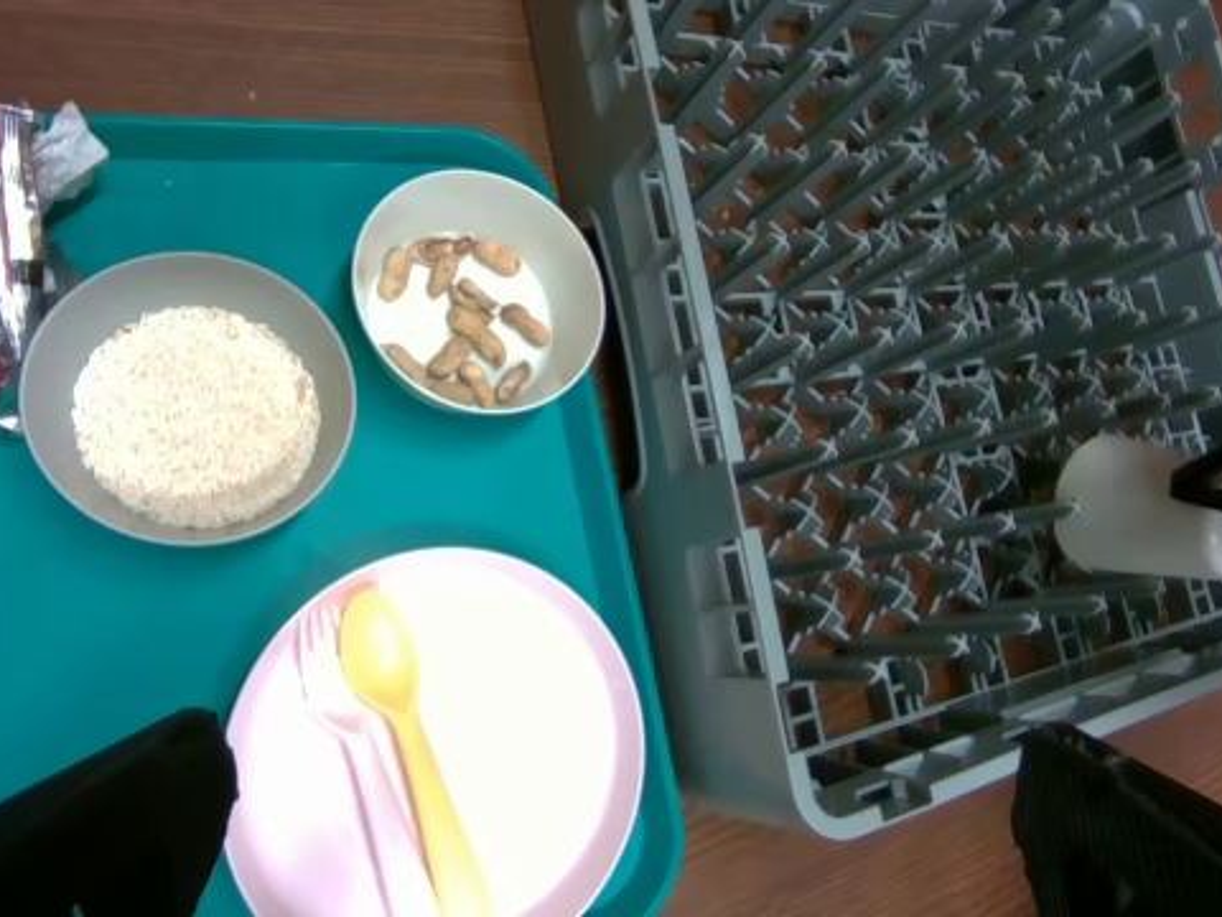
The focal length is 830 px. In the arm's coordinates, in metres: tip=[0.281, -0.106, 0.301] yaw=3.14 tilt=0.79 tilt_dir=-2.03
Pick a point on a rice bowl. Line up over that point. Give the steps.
Rice bowl: pixel (187, 396)
Going straight down, the gripper lands at: (342, 683)
Gap right in the picture ≈ -0.075 m
Gap up in the picture ≈ 0.121 m
Picture right, in the arm's axes = (cos(yaw), sin(yaw)) = (cos(3.14), sin(3.14)) = (-1.000, 0.002)
Picture up, in the arm's axes = (-sin(yaw), cos(yaw)) = (-0.002, -1.000)
Move = gap right × picture right + gap up × picture up = -0.075 × (-1.000, 0.002) + 0.121 × (-0.002, -1.000) = (0.075, -0.121) m
Target = tip + move = (0.281, -0.106) + (0.075, -0.121) = (0.356, -0.227) m
Length of the move = √(0.075² + (-0.121)²) = 0.142 m
Lined up before moving (within 0.02 m)? 0.142 ≥ 0.02, so no
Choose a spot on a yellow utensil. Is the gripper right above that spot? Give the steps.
Yellow utensil: pixel (400, 739)
Going straight down, the gripper lands at: (342, 683)
Gap right in the picture ≈ 0.026 m
Gap up in the picture ≈ -0.024 m
Picture right, in the arm's axes = (cos(yaw), sin(yaw)) = (cos(3.14), sin(3.14)) = (-1.000, 0.002)
Picture up, in the arm's axes = (-sin(yaw), cos(yaw)) = (-0.002, -1.000)
Move = gap right × picture right + gap up × picture up = 0.026 × (-1.000, 0.002) + (-0.024) × (-0.002, -1.000) = (-0.026, 0.024) m
Target = tip + move = (0.281, -0.106) + (-0.026, 0.024) = (0.255, -0.082) m
Length of the move = √((-0.026)² + 0.024²) = 0.035 m
Lined up (within 0.02 m)? 0.035 ≥ 0.02, so no
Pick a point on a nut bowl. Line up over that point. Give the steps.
Nut bowl: pixel (477, 289)
Going straight down, the gripper lands at: (342, 683)
Gap right in the picture ≈ 0.049 m
Gap up in the picture ≈ 0.195 m
Picture right, in the arm's axes = (cos(yaw), sin(yaw)) = (cos(3.14), sin(3.14)) = (-1.000, 0.002)
Picture up, in the arm's axes = (-sin(yaw), cos(yaw)) = (-0.002, -1.000)
Move = gap right × picture right + gap up × picture up = 0.049 × (-1.000, 0.002) + 0.195 × (-0.002, -1.000) = (-0.049, -0.195) m
Target = tip + move = (0.281, -0.106) + (-0.049, -0.195) = (0.232, -0.301) m
Length of the move = √((-0.049)² + (-0.195)²) = 0.201 m
Lined up before moving (within 0.02 m)? 0.201 ≥ 0.02, so no
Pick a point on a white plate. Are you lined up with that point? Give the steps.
White plate: pixel (523, 689)
Going straight down, the gripper lands at: (342, 683)
Gap right in the picture ≈ 0.082 m
Gap up in the picture ≈ -0.002 m
Picture right, in the arm's axes = (cos(yaw), sin(yaw)) = (cos(3.14), sin(3.14)) = (-1.000, 0.002)
Picture up, in the arm's axes = (-sin(yaw), cos(yaw)) = (-0.002, -1.000)
Move = gap right × picture right + gap up × picture up = 0.082 × (-1.000, 0.002) + (-0.002) × (-0.002, -1.000) = (-0.082, 0.002) m
Target = tip + move = (0.281, -0.106) + (-0.082, 0.002) = (0.199, -0.104) m
Length of the move = √((-0.082)² + 0.002²) = 0.082 m
Lined up (within 0.02 m)? 0.082 ≥ 0.02, so no
